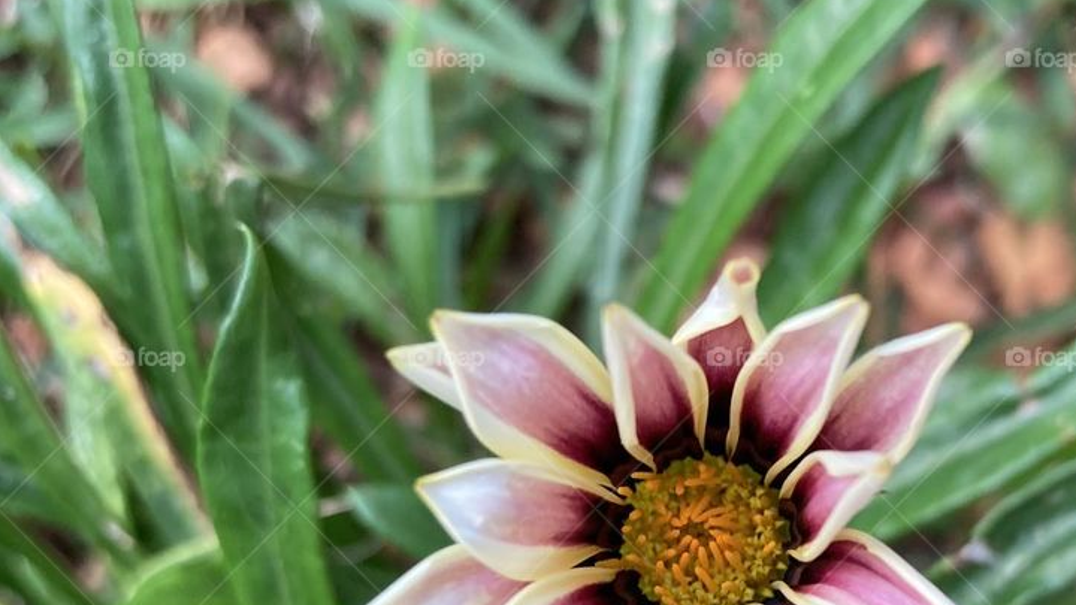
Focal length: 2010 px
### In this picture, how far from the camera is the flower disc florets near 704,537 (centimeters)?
About 20.6 centimeters from the camera.

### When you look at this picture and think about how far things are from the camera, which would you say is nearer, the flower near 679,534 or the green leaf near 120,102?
The flower is the nearer one.

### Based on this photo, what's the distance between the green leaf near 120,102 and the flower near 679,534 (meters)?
The distance is about 0.092 meters.

